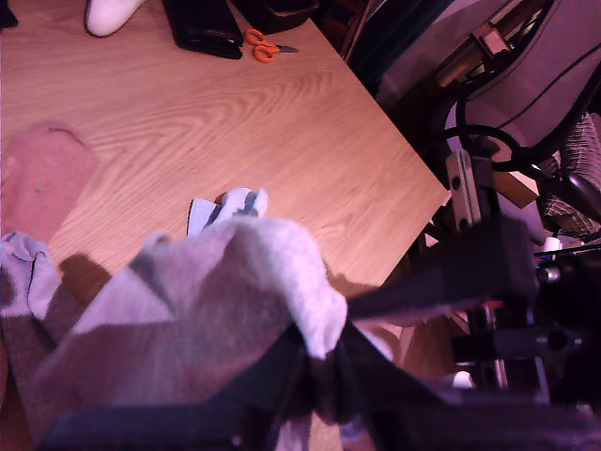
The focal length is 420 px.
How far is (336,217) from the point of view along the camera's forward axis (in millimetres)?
536

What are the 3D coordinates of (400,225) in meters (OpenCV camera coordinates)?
(0.133, -0.008, 0.606)

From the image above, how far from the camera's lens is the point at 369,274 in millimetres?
525

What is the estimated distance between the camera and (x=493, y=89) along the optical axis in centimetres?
138.2

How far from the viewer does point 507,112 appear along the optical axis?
136.7 centimetres

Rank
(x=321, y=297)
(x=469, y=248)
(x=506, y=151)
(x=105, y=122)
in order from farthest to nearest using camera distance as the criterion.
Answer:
(x=506, y=151) > (x=105, y=122) > (x=469, y=248) > (x=321, y=297)

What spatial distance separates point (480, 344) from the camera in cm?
15.4

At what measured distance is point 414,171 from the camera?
69.0cm

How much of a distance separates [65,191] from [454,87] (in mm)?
1391

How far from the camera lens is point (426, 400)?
0.079 meters

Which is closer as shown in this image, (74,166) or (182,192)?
(74,166)

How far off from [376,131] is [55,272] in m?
0.508

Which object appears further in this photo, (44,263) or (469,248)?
(44,263)

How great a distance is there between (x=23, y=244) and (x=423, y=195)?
0.539m

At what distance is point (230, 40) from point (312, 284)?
1.666ft

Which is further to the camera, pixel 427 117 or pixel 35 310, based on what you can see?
pixel 427 117

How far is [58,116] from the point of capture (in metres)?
0.383

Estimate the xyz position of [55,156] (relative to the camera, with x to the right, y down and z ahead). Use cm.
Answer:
(-21.5, -6.3, 36.6)

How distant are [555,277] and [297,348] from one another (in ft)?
0.376

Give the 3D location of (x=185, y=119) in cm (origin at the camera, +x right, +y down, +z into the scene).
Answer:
(-13.2, -12.1, 46.4)

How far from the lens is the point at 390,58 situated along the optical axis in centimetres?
191.4

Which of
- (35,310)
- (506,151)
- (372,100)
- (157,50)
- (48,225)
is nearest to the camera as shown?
(35,310)

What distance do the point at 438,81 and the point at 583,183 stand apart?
2.581 feet
